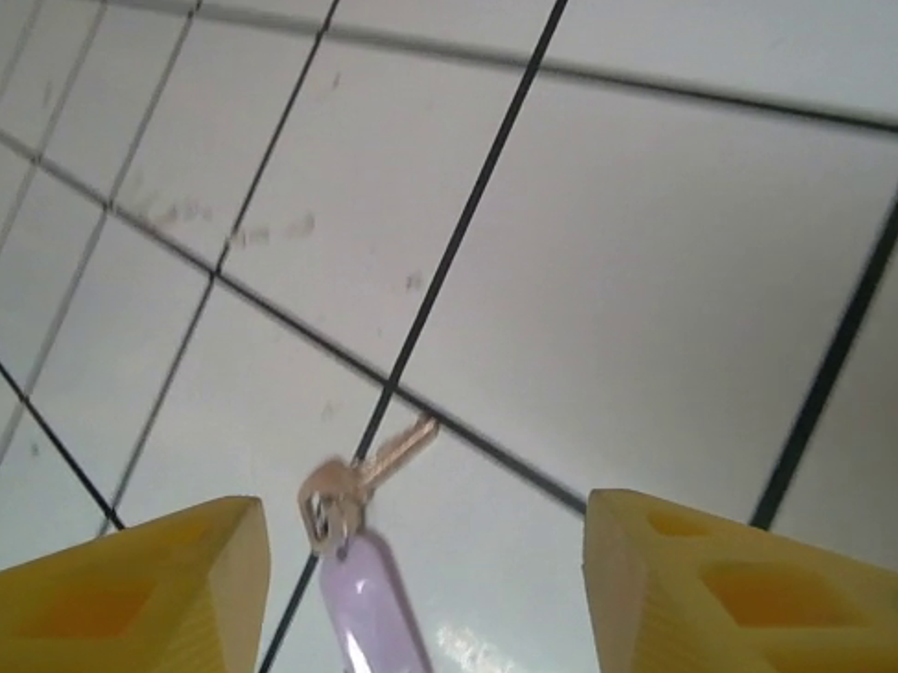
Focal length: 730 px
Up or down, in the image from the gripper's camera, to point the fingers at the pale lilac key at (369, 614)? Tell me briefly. Down, in the camera frame.
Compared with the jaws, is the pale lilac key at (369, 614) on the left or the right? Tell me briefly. From what I can see, left.
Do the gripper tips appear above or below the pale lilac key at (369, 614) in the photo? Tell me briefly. In the photo, the gripper tips are above the pale lilac key at (369, 614).
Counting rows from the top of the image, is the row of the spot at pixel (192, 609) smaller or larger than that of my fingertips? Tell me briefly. The row number is larger for the spot at pixel (192, 609).
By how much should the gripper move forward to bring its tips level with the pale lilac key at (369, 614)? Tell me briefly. 6.2 centimetres in the pointing direction.
